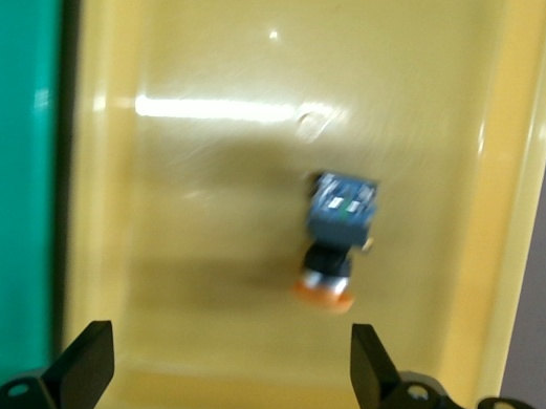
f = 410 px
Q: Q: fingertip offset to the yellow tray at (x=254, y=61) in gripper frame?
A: 7 mm to the right / 126 mm up / 100 mm forward
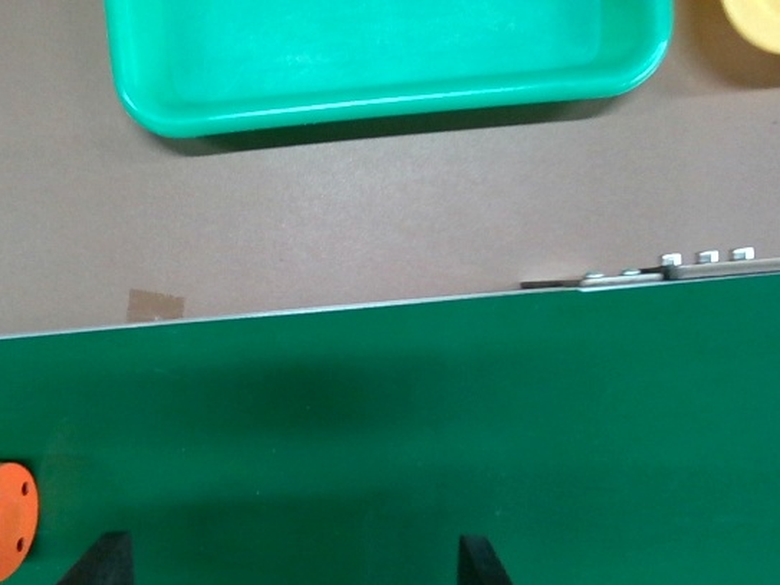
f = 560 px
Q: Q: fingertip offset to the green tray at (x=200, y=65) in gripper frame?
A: 56 mm to the left / 185 mm up / 133 mm forward
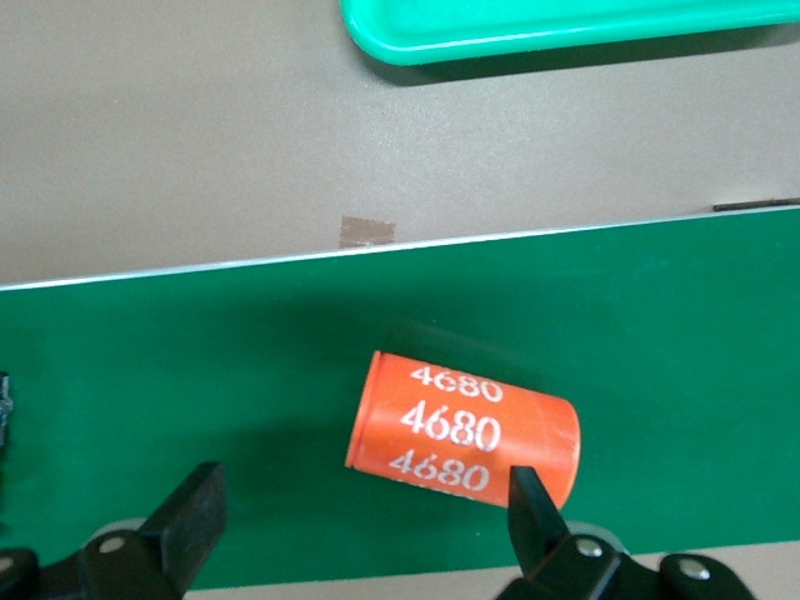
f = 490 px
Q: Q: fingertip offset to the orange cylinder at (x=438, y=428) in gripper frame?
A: 23 mm to the right / 17 mm up / 1 mm forward
